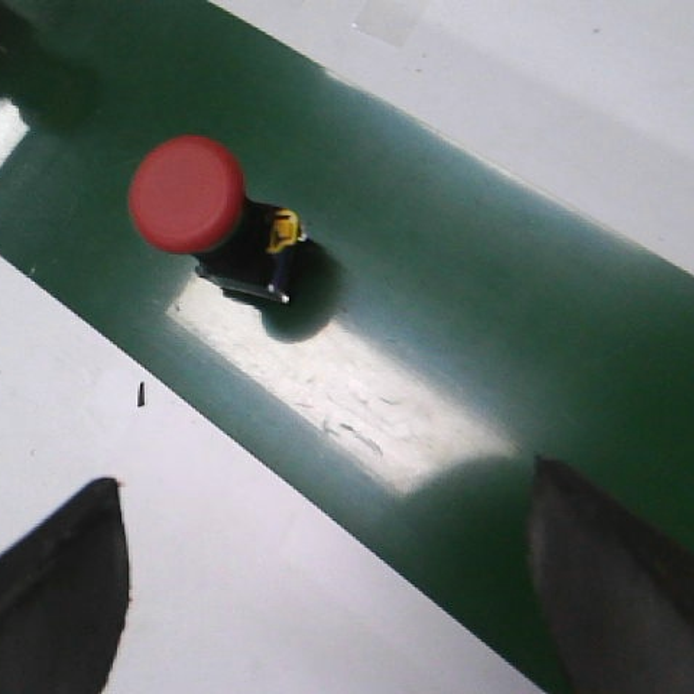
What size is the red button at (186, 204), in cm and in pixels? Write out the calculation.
True size: about 3.7 cm
Edges: (186, 136), (186, 252)
Size in the image = 252 - 136 = 116 px
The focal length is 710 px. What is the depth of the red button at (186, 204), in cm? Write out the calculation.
Distance from the camera = focal length * true size / size in the image = 710 * 3.7 / 116 = 22.6 cm
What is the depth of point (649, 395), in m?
0.249
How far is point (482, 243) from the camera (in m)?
0.273
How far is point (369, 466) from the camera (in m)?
0.264
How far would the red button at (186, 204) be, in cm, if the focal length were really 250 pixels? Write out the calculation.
Distance from the camera = focal length * true size / size in the image = 250 * 3.7 / 116 = 8.0 cm
